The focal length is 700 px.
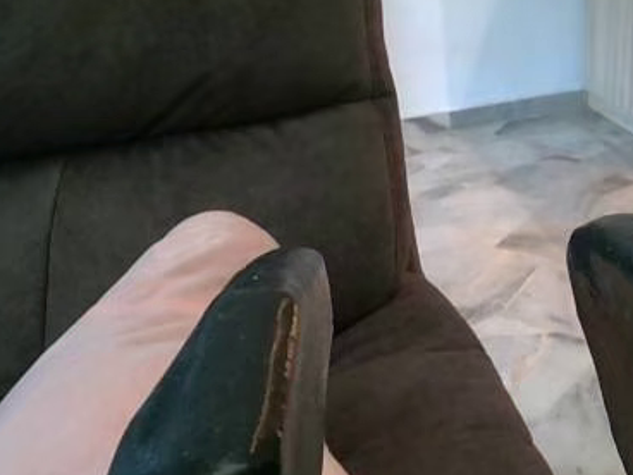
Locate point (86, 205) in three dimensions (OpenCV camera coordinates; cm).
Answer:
(-19.0, -2.6, 59.5)

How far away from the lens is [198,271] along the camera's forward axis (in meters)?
0.361

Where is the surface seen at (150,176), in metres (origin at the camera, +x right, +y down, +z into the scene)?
(-0.137, -0.051, 0.594)

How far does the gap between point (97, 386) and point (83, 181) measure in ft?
1.179

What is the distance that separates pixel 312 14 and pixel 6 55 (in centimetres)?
23.4

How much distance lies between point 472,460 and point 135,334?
0.250 m

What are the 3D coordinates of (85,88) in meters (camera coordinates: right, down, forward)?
(-0.180, -0.116, 0.566)

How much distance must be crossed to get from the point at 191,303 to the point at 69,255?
0.296m

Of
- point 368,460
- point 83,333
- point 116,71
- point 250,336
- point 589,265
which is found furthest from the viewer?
point 116,71

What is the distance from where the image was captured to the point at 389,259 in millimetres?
636

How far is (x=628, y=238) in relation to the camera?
0.263 ft

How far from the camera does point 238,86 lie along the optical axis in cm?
58.0

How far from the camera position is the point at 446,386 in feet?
1.710

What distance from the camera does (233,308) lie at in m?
0.073

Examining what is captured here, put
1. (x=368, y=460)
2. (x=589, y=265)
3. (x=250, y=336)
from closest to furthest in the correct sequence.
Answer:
(x=250, y=336)
(x=589, y=265)
(x=368, y=460)

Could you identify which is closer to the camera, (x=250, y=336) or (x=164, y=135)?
(x=250, y=336)

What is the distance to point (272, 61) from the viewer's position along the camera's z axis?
1.886 feet

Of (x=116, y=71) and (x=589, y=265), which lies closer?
(x=589, y=265)

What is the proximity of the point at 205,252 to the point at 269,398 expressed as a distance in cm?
31.6

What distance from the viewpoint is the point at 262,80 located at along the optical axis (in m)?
0.581

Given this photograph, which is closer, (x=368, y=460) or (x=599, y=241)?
(x=599, y=241)

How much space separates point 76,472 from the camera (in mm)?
219

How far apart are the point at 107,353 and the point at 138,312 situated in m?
0.041
